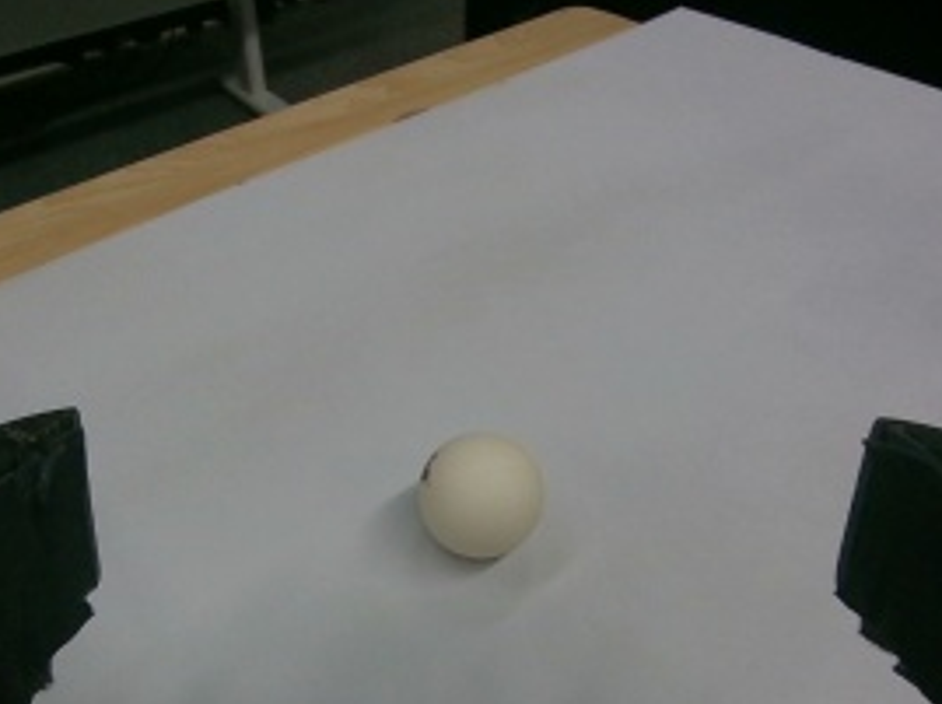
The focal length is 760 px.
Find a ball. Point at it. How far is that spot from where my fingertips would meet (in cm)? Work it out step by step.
Where the fingertips would meet: pixel (464, 457), depth ~ 11.2 cm
Ball: pixel (481, 499), depth ~ 22.8 cm
Forward = object depth - fingertip depth = 22.8 - 11.2 = 11.6 cm
Right of the fingertips ~ 1.6 cm
Down from the fingertips ~ 1.9 cm
Total distance = sqrt(forward**2 + right**2 + down**2) = sqrt(11.6**2 + 1.6**2 + 1.9**2) = 11.9 cm
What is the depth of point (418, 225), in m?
0.382
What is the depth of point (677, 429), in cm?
28.8
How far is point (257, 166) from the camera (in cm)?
45.8
